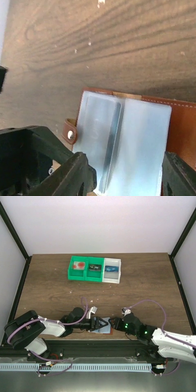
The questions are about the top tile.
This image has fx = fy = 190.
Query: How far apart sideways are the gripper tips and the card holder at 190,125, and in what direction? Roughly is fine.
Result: Should be 4 centimeters to the right.
